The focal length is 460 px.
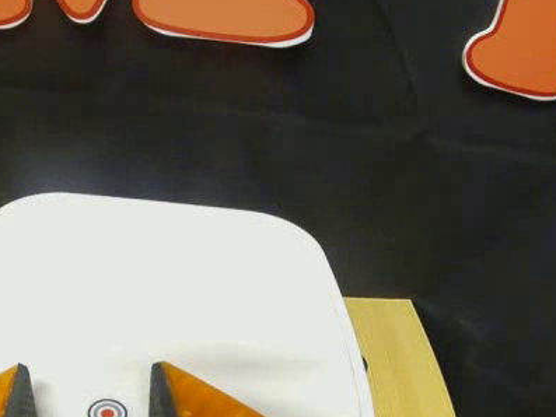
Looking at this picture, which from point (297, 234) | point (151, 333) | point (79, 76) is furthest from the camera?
point (79, 76)

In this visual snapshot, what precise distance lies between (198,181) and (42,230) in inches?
8.71

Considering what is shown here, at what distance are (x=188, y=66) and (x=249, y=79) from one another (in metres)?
0.054

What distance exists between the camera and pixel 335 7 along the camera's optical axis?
33.1cm

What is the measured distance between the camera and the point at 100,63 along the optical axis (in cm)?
34.0

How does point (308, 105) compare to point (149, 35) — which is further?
point (308, 105)

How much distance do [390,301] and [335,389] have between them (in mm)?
498

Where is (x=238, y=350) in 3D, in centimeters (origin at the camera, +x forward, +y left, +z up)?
(19.7, 1.4, -7.3)

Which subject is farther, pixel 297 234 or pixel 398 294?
pixel 398 294

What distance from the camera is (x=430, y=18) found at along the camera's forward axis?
0.346 metres

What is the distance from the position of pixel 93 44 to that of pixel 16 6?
7.7cm

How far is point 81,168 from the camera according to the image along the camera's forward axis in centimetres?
42.0

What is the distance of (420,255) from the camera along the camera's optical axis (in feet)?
1.862

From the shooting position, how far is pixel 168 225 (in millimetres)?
268

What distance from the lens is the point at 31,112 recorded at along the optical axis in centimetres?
36.6

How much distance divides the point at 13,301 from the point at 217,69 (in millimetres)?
266

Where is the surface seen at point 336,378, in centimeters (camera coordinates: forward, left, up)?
(18.8, -3.3, -8.3)

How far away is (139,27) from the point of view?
32.0 cm

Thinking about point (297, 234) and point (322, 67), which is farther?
point (322, 67)

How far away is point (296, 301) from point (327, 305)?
0.66 inches

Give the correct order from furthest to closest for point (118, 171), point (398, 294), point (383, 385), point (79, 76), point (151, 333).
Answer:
point (398, 294) → point (383, 385) → point (118, 171) → point (79, 76) → point (151, 333)

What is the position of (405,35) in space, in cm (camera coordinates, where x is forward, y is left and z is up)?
(35.5, -12.5, 15.9)

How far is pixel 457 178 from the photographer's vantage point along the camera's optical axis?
0.478 metres
